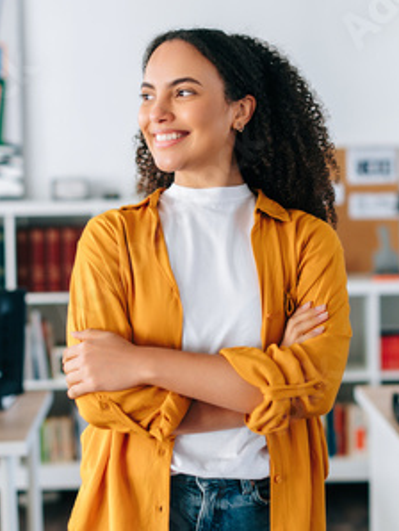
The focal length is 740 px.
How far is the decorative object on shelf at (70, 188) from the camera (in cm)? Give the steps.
Edges: (50, 188), (90, 188)
Actual size: about 19.6 cm
Apparent size = 90 - 50 = 40 px
Distance from the camera = focal length * actual size / apparent size = 740 * 19.6 / 40 = 362.6 cm
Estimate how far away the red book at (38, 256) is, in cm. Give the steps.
Edges: (37, 227), (38, 292)
Actual size: about 31.0 cm
Apparent size = sqrt((38 - 37)^2 + (292 - 227)^2) = 65 px
Distance from the camera = focal length * actual size / apparent size = 740 * 31.0 / 65 = 352.9 cm
